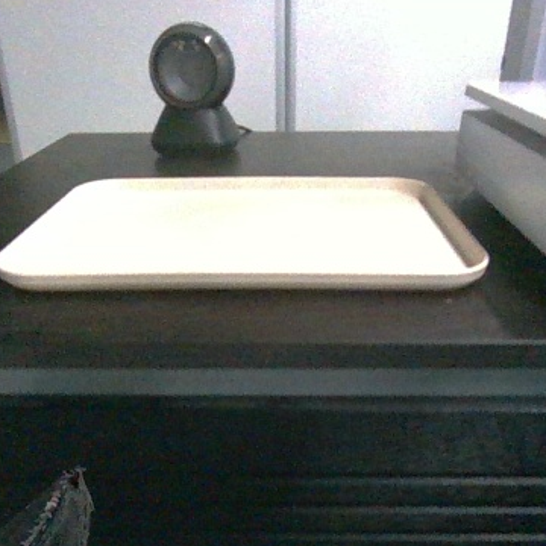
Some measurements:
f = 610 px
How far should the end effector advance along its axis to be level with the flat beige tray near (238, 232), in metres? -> 0.37 metres.
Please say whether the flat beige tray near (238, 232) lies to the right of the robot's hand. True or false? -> False.
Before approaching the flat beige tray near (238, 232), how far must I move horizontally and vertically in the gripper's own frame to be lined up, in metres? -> 0.04 metres to the left, 0.08 metres down.
